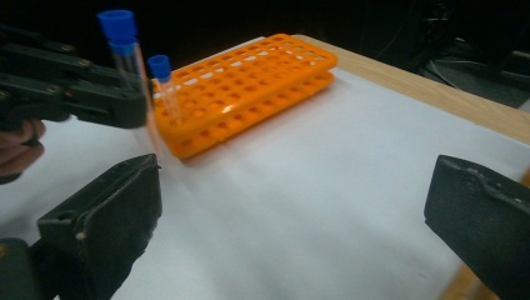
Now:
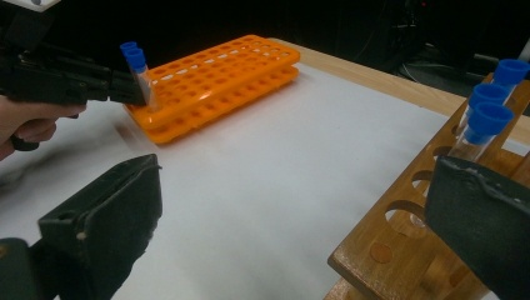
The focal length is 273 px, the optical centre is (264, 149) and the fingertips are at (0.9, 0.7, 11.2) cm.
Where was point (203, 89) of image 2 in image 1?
[231, 97]
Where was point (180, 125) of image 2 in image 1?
[205, 137]
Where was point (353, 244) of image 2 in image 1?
out of view
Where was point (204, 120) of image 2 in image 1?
[231, 132]
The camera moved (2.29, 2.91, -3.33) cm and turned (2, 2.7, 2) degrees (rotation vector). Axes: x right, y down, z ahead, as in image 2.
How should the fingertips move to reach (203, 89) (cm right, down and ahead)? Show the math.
Same point in image 1: (231, 97)
Lens distortion: small
Corrected for the turn = (231, 97) rotated by (-2, -2.7, -2) degrees = (216, 108)
Shift in y = 108 - 89 = 19 px
Pixels from centre = 108 - 149 = -41 px
Depth = (focal length × move down - pixels from centre × move ahead) / shift = (273 × 2.91 - (-41) × (-3.33)) / 19 = (794.43 - 136.53) / 19 = 657.9 / 19 = 34.6 cm
Right of the camera = (x - centre x) × depth / focal length = (203 - 264) × 34.6 / 273 = -7.7 cm
Down from the camera = (y - centre y) × depth / focal length = (89 - 149) × 34.6 / 273 = -7.6 cm
Offset = (right, down, depth) - fingertips = (-7.7, -7.6, 34.6) - (0.9, 0.7, 11.2) = (-8.6, -8.3, 23.4) cm
Between the fingers? no
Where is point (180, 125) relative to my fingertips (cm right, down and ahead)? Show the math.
Same point in image 1: (205, 137)
Lens distortion: small
Corrected for the turn = (205, 137) rotated by (-2, -2.7, -2) degrees = (191, 149)
Shift in y = 149 - 125 = 24 px
Pixels from centre = 149 - 149 = 0 px
Depth = (focal length × move down - pixels from centre × move ahead) / shift = (273 × 2.91 - 0 × (-3.33)) / 24 = (794.43 - 0) / 24 = 794.43 / 24 = 33.1 cm
Right of the camera = (x - centre x) × depth / focal length = (180 - 264) × 33.1 / 273 = -10.2 cm
Down from the camera = (y - centre y) × depth / focal length = (125 - 149) × 33.1 / 273 = -2.9 cm
Offset = (right, down, depth) - fingertips = (-10.2, -2.9, 33.1) - (0.9, 0.7, 11.2) = (-11.1, -3.6, 21.9) cm
Between the fingers? no
